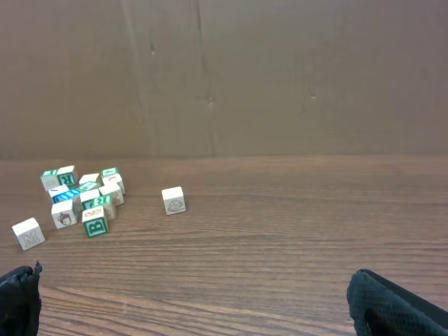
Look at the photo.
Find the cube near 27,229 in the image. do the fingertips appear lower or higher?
lower
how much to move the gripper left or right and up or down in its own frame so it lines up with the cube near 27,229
left 24.7 cm; down 18.4 cm
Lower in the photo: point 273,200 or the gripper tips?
the gripper tips
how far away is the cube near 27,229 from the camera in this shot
43.2 cm
